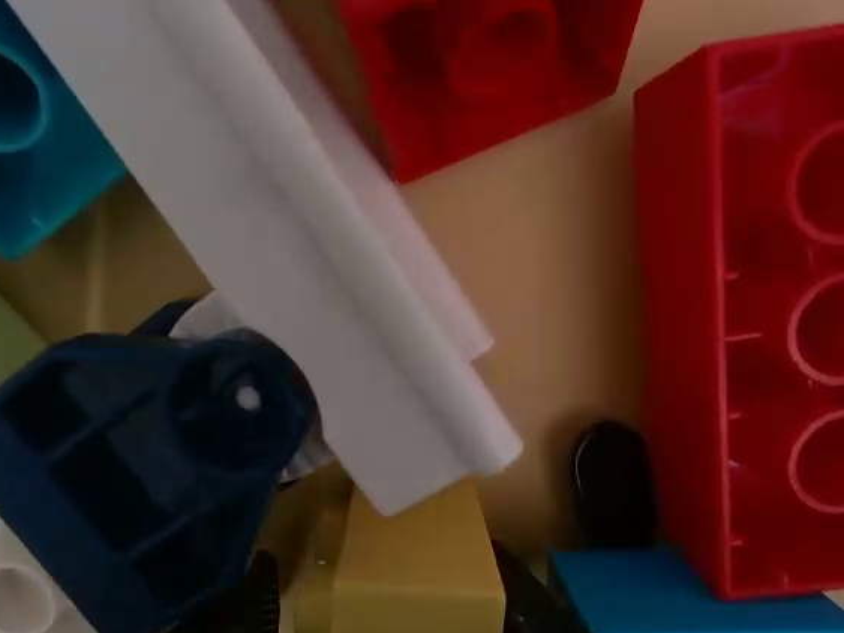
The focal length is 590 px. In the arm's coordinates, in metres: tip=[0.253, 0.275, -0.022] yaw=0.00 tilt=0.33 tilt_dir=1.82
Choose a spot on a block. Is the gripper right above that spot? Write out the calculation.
Block: pixel (739, 153)
Spot straight below the gripper: (380, 577)
Gap right in the image ≈ 0.044 m
Gap up in the image ≈ 0.062 m
Image right, in the arm's axes = (cos(yaw), sin(yaw)) = (cos(0.00), sin(0.00)) = (1.000, 0.000)
Image up, in the arm's axes = (-sin(yaw), cos(yaw)) = (0.000, 1.000)
Move = gap right * image right + gap up * image up = 0.044 * (1.000, 0.000) + 0.062 * (0.000, 1.000) = (0.044, 0.062) m
New position = tip + move = (0.253, 0.275) + (0.044, 0.062) = (0.297, 0.337) m
Length of the move = sqrt(0.044^2 + 0.062^2) = 0.076 m
Lined up (within 0.02 m)? 0.076 >= 0.02, so no
